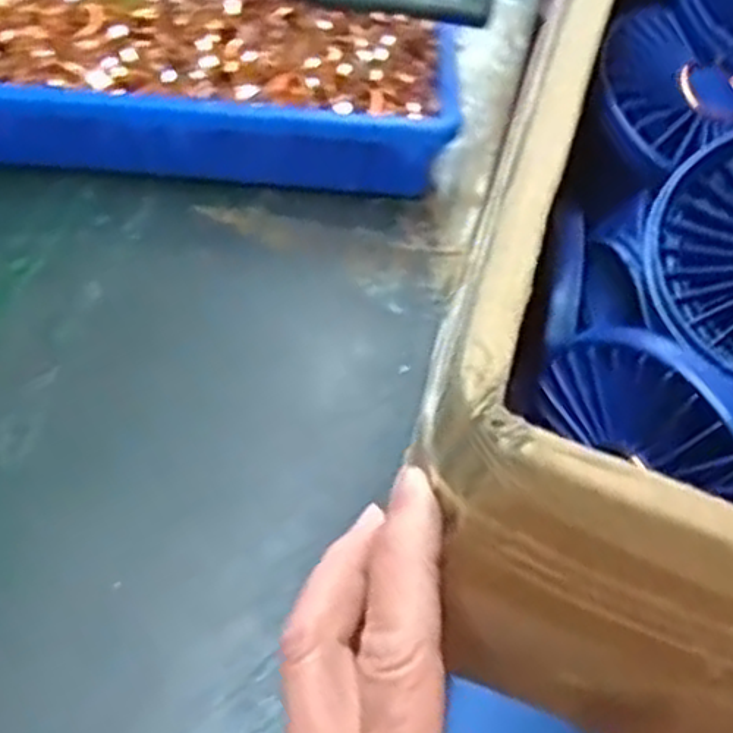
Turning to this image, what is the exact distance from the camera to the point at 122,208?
1.933 feet

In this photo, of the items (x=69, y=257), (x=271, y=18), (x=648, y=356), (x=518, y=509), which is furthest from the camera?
(x=271, y=18)

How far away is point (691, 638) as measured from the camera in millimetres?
249

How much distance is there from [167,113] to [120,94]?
0.03 m

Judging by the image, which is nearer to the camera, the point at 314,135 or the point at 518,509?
the point at 518,509

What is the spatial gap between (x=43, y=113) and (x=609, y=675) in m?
0.46

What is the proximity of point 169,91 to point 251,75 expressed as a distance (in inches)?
1.99

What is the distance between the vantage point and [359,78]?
0.59m

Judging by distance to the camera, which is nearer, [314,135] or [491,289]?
[491,289]

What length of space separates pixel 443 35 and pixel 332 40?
0.07m

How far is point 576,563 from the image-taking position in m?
0.24

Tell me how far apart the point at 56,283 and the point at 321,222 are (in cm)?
16.3

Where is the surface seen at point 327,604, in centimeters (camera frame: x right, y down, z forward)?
(-1.1, 6.6, 27.1)

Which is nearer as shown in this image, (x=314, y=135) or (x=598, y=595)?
(x=598, y=595)

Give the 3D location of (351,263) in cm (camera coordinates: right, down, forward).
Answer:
(-0.9, -6.1, 57.3)

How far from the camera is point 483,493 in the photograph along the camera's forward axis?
9.26 inches

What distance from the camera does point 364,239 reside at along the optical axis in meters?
0.59

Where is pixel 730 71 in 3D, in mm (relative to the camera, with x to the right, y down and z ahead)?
(133, -108, 365)

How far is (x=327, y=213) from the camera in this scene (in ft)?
1.98

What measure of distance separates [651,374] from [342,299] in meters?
0.31

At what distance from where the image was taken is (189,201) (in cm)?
60.1

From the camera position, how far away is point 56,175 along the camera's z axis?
0.61 metres

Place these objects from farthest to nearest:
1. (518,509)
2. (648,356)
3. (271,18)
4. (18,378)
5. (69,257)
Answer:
(271,18) > (69,257) > (18,378) > (648,356) > (518,509)
